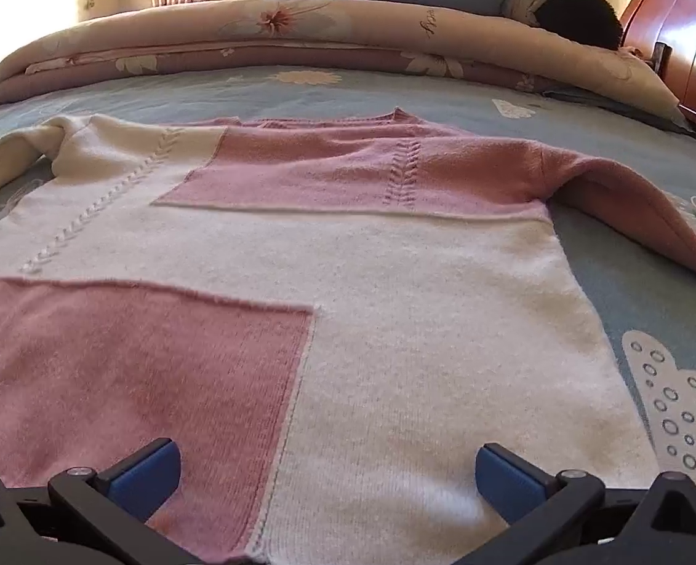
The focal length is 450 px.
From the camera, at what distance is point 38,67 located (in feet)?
3.405

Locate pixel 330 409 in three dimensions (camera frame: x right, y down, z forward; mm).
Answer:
(-6, 48, 169)

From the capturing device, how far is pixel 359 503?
13.6 centimetres

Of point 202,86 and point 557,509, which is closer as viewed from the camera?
point 557,509

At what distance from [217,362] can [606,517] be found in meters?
0.158

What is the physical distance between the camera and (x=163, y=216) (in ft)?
0.985

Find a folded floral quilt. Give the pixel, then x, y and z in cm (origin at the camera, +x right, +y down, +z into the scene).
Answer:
(284, 39), at (-13.7, -56.1, 93.6)

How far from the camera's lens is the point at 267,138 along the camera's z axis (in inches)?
16.39

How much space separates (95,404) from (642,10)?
1.826 meters

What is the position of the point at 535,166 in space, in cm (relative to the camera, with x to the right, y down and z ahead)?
(14.7, -9.4, 33.3)

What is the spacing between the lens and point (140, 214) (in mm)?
303

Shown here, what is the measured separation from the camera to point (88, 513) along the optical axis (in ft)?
0.211

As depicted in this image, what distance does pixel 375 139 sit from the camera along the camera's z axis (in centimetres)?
41.2

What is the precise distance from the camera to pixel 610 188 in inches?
11.99

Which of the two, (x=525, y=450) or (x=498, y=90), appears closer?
(x=525, y=450)

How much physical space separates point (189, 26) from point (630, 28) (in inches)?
56.38

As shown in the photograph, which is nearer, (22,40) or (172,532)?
(172,532)

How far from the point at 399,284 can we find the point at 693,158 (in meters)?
0.747
